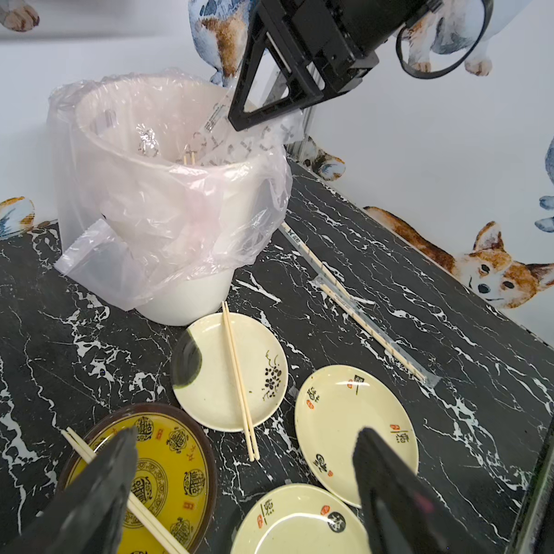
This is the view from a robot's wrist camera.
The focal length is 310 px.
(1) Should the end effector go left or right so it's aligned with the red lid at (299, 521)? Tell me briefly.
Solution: No red lid in view, so I can't say.
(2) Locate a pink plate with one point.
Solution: I can't find the pink plate in this picture.
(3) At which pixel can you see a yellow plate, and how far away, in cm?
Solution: (180, 460), 32.8 cm
